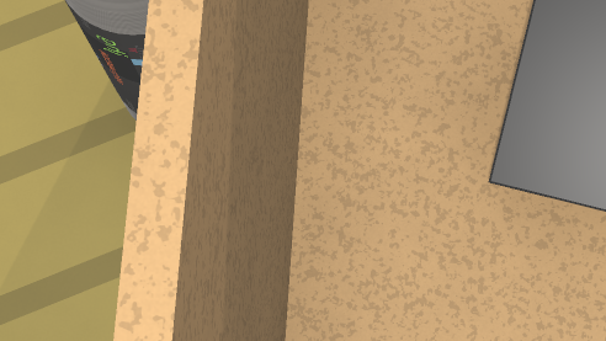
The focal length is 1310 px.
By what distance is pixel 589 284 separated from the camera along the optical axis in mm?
440

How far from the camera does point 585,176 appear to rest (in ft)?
1.39

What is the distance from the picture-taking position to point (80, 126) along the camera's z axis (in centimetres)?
47.1

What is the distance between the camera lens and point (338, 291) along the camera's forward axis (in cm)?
44.4

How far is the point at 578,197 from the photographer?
423 mm

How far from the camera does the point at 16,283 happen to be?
45.6 cm

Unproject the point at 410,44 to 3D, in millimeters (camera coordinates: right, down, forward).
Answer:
(39, -45, 469)

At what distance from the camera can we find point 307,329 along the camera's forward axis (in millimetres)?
441

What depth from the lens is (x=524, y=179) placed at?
16.82 inches

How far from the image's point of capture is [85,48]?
480mm
